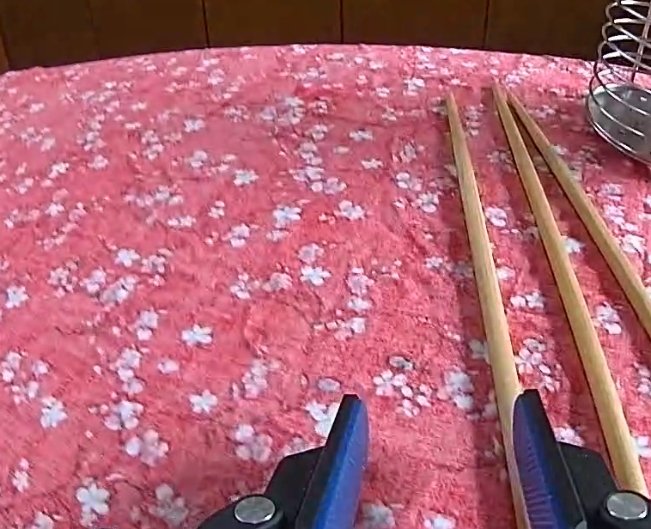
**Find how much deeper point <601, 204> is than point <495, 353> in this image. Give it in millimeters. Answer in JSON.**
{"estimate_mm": 51}

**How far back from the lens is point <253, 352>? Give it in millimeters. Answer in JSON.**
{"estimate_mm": 166}

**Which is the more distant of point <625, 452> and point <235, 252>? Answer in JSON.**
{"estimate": "point <235, 252>"}

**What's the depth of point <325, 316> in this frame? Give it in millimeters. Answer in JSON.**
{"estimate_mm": 174}

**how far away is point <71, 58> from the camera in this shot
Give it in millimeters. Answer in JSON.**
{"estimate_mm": 1448}

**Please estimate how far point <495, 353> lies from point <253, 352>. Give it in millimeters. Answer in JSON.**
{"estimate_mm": 75}

